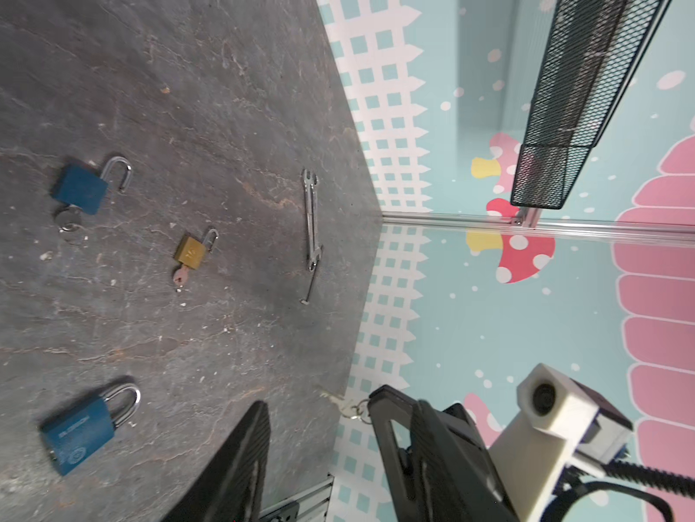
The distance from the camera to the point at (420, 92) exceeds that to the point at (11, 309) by 16.7 inches.
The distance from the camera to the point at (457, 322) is 33.2 inches.
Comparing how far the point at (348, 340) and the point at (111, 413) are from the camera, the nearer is the point at (111, 413).
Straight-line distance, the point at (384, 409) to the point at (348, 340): 23.4 inches.
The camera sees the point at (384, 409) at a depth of 7.7 inches.
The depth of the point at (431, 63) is 21.5 inches.
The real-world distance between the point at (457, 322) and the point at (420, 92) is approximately 22.4 inches.
